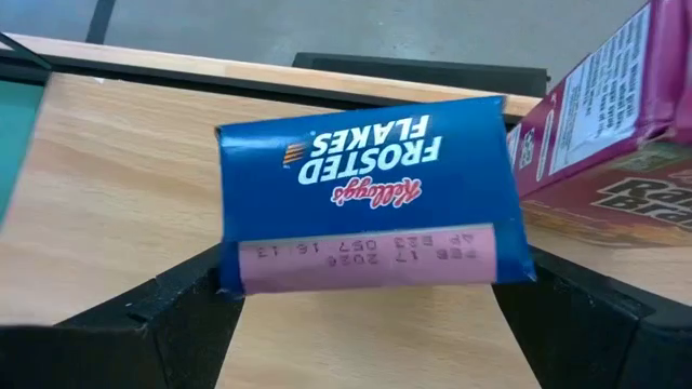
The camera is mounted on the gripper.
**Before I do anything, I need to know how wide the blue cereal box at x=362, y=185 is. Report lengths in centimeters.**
~3.9 centimeters

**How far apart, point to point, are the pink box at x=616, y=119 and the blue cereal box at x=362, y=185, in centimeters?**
~6.9 centimeters

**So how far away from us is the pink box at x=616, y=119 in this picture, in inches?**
~3.5 inches

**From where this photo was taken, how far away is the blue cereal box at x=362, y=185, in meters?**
~0.075 meters

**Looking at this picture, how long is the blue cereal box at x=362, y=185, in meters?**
~0.062 meters

